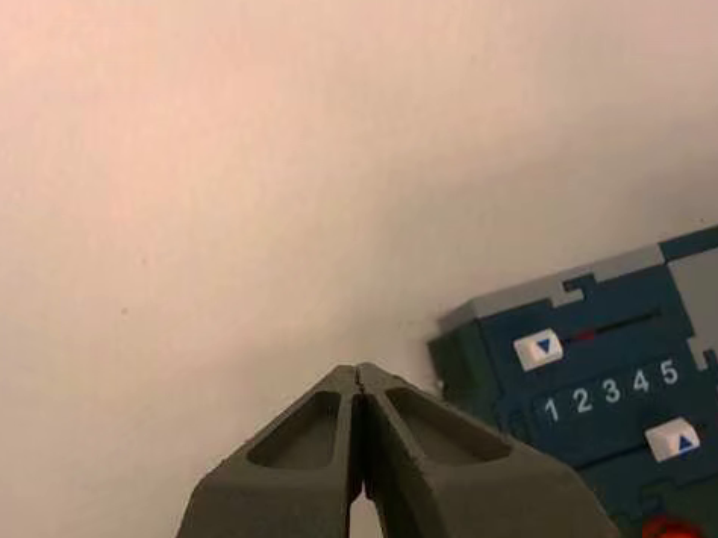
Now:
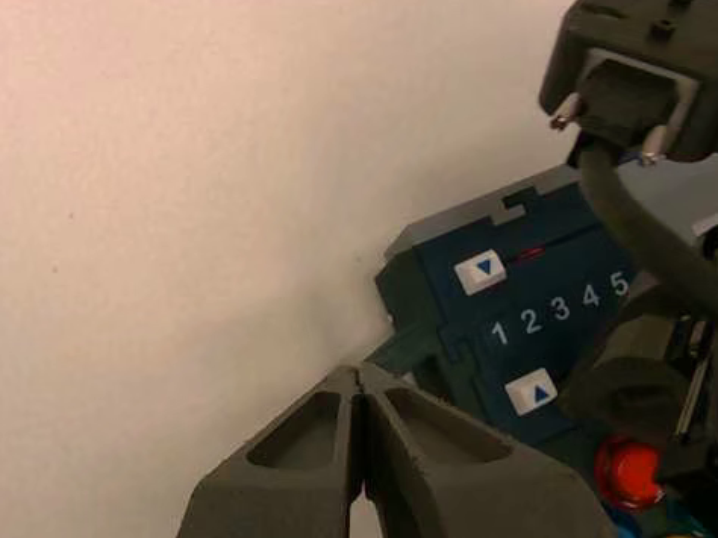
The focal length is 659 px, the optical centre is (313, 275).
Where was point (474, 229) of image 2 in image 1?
[535, 308]
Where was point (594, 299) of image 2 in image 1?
[644, 384]
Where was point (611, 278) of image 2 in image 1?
[661, 365]
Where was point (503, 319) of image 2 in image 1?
[556, 396]
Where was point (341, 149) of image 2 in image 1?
[403, 218]
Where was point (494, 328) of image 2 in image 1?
[547, 404]
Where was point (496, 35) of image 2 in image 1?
[556, 124]
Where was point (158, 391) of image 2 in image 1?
[210, 433]
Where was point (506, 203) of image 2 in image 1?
[566, 287]
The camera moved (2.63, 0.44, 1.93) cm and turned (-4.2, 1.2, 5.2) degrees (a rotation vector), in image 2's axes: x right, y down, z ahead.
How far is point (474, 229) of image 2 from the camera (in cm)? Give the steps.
Same point in image 1: (535, 308)
Lens distortion: small
Without the rotation = (535, 308) rotated by (4.2, -1.2, -5.2) degrees = (520, 240)
Disparity in x = 520 - 474 = 46 px
Pixels from centre = 520 - 313 = 207 px
Depth = (focal length · move right - pixels from centre · move ahead) / disparity = (659 · 2.63 - 207 · 1.93) / 46 = (1733.17 - 399.51) / 46 = 1333.66 / 46 = 29.0 cm
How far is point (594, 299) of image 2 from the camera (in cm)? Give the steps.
Same point in image 1: (644, 384)
Lens distortion: small
Without the rotation = (644, 384) rotated by (4.2, -1.2, -5.2) degrees = (631, 305)
Disparity in x = 631 - 594 = 37 px
Pixels from centre = 631 - 313 = 318 px
Depth = (focal length · move right - pixels from centre · move ahead) / disparity = (659 · 2.63 - 318 · 1.93) / 37 = (1733.17 - 613.74) / 37 = 1119.43 / 37 = 30.3 cm
